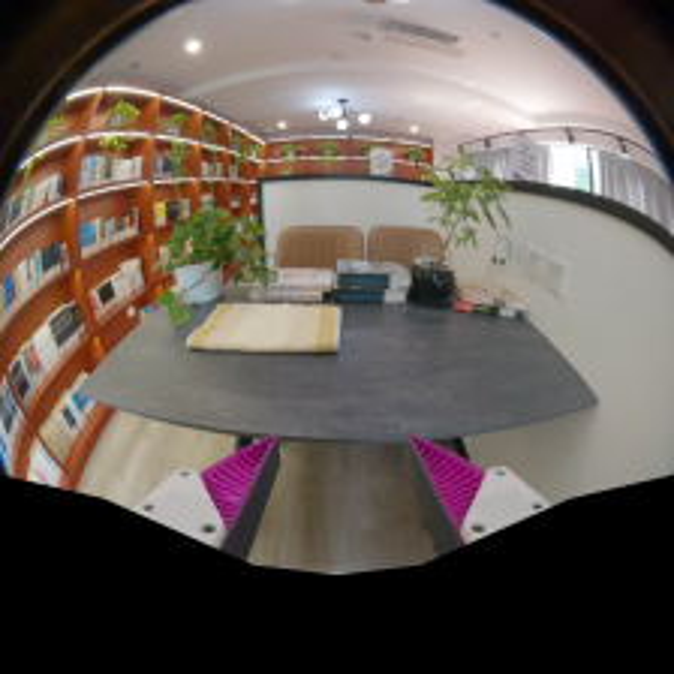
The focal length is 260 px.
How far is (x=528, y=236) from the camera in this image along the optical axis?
24.93 inches

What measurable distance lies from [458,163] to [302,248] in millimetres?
791

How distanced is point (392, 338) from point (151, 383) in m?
0.516

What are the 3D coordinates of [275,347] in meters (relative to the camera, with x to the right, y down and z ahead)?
(-0.124, 0.023, 0.514)

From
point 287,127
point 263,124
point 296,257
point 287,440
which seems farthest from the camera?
point 287,127

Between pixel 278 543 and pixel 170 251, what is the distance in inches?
41.62

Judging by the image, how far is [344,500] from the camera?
3.048 ft

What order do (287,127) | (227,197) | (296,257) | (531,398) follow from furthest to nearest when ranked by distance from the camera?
(287,127)
(227,197)
(296,257)
(531,398)

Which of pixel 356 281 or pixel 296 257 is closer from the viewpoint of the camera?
pixel 356 281

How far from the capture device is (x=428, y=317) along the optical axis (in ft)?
2.183

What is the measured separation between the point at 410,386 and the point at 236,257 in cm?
59.8

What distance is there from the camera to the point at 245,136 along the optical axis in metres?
3.012

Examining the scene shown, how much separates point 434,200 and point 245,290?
66.3cm

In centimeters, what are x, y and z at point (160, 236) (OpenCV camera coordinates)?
(-164.3, -93.0, 190.4)

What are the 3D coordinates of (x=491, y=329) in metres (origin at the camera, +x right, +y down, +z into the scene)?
(0.410, -0.018, 0.614)

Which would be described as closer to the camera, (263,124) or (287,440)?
(287,440)

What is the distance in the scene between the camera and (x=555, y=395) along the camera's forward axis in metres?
0.385

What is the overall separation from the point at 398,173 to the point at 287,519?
16.996 feet

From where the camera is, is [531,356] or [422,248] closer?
[531,356]

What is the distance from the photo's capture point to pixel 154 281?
6.116ft

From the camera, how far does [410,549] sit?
71.5 cm

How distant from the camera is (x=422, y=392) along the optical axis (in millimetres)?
421

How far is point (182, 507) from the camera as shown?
2.66 inches
